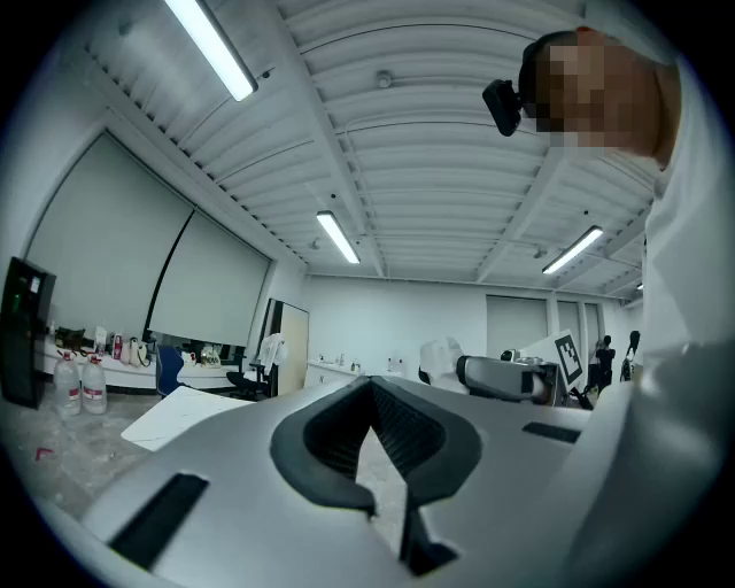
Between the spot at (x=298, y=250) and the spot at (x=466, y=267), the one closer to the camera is the spot at (x=466, y=267).
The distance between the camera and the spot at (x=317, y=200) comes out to 2.12 m.
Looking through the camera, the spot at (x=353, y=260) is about 2.82 m away.
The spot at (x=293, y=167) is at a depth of 1.62 m.
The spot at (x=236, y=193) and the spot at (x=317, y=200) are 1.33 m apart.
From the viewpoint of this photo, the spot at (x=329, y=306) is 3.96 m away.
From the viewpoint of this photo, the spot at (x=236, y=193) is 2.03 m away.
